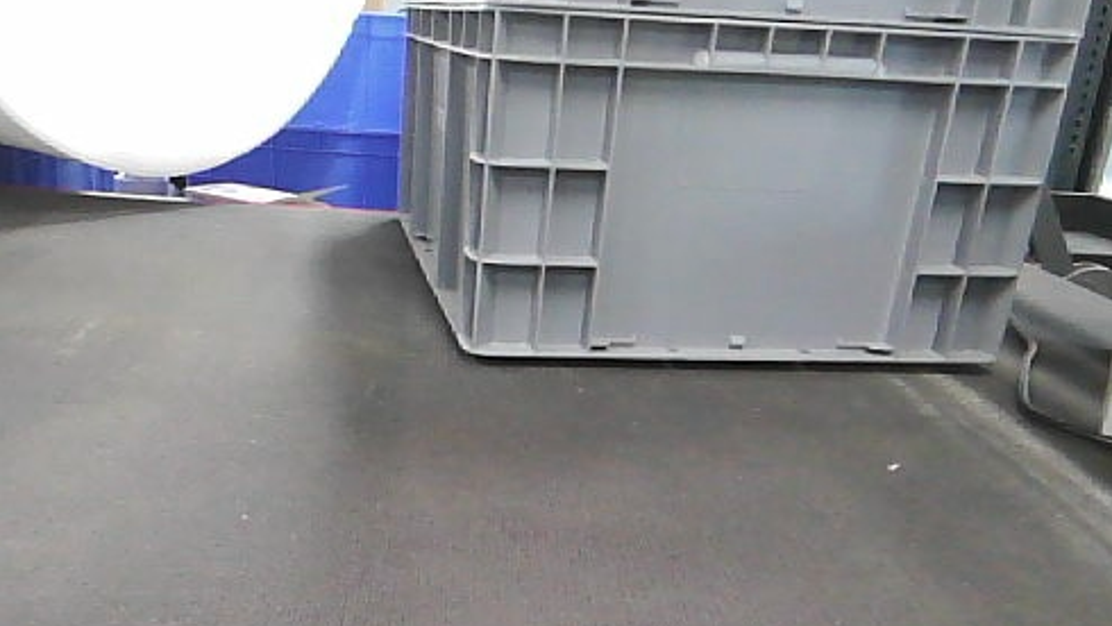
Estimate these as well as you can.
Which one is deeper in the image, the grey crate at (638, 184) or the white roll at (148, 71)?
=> The white roll
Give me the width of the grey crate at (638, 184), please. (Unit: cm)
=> 22.3 cm
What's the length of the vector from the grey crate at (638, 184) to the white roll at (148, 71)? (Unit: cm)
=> 63.7 cm
